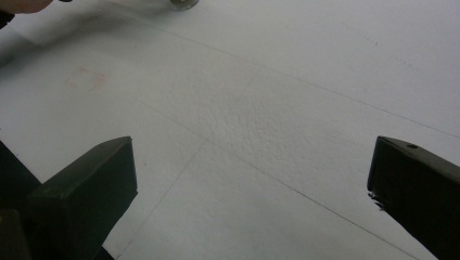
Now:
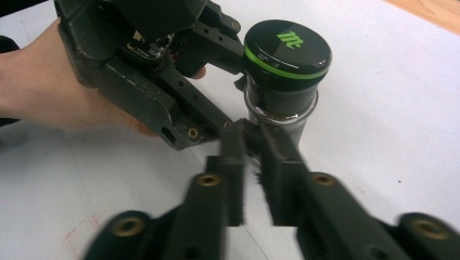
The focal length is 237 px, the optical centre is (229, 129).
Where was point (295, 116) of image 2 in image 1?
out of view
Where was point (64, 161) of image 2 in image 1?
[48, 57]
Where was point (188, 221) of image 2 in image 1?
on the gripper
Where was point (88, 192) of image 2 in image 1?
[72, 62]
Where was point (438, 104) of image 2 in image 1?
out of view
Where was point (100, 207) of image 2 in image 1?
[83, 64]
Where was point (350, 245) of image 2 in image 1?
on the gripper
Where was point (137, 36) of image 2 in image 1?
out of view
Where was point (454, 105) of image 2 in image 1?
out of view
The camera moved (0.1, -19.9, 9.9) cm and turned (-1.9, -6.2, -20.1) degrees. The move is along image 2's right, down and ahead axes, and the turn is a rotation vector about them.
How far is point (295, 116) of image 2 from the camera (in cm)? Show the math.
Match in image 1: out of view, so can't triangulate
Depth by eye ≈ 12.3 cm
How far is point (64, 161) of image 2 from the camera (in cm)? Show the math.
Match in image 1: (48, 57)
Lens distortion: small
Corrected for the turn = (48, 57) rotated by (1.9, 6.2, 20.1) degrees = (117, 3)
Shift in y = 3 - 161 = -158 px
Pixels from centre = 3 - 129 = -126 px
Depth = (focal length × move down - pixels from centre × move ahead) / shift = (237 × (-19.9) - (-126) × 9.9) / (-158) = (-4716.3 - (-1247.4)) / (-158) = -3468.9 / (-158) = 22.0 cm
